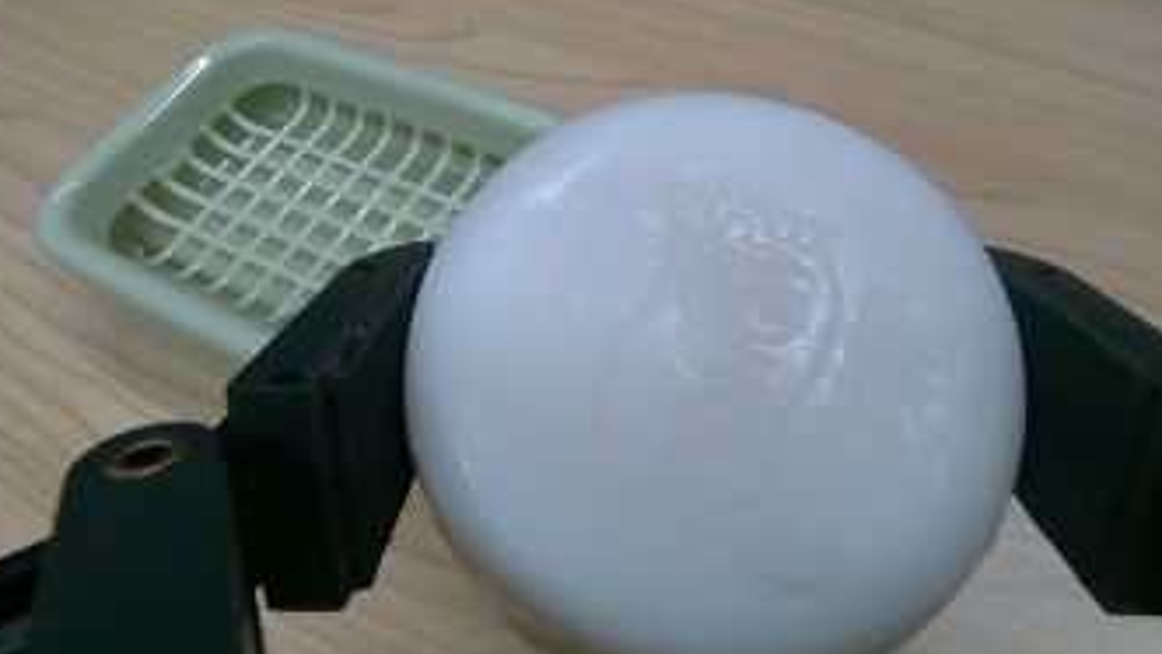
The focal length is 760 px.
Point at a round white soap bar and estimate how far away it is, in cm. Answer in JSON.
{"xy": [719, 379], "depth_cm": 7.2}
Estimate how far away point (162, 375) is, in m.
0.188
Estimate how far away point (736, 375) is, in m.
0.072
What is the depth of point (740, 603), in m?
0.066
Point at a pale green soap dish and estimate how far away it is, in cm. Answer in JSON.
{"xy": [306, 155], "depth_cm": 20.7}
